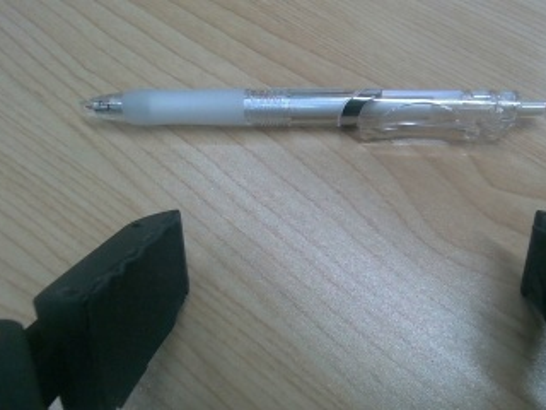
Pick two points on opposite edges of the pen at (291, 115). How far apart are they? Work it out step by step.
Real size ≈ 14.5 cm
Edge pixels: (91, 115), (541, 115)
Size in the image = 541 - 91 = 450 px
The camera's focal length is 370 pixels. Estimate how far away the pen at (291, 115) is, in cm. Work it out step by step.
Distance from the camera = focal length * real size / size in the image = 370 * 14.5 / 450 = 11.9 cm
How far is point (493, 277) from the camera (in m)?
0.10
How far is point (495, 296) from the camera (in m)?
0.10
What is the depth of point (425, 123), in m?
0.12
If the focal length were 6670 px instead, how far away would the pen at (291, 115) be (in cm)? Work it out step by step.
Distance from the camera = focal length * real size / size in the image = 6670 * 14.5 / 450 = 214.9 cm
